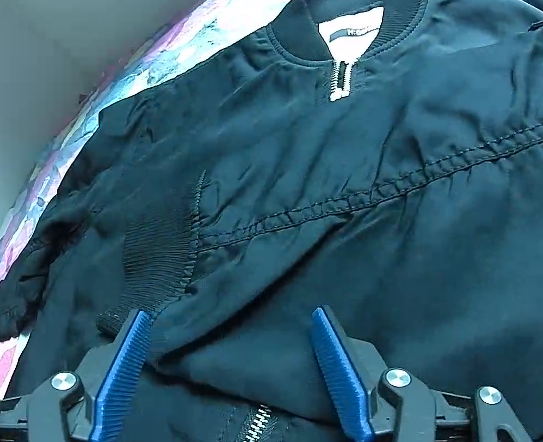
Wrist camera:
estimated 3D distance, pixel x=362, y=427 to pixel x=513, y=152	11.5 centimetres
pixel x=9, y=155 camera range	82.0 centimetres
nearest pick (pixel x=448, y=382, pixel x=362, y=427)	Pixel x=362, y=427
extra depth of pixel x=31, y=18 over pixel x=443, y=159	68.0 centimetres
pixel x=82, y=387 camera distance	6.3 centimetres
pixel x=82, y=387 distance from pixel x=448, y=382	10.4 centimetres
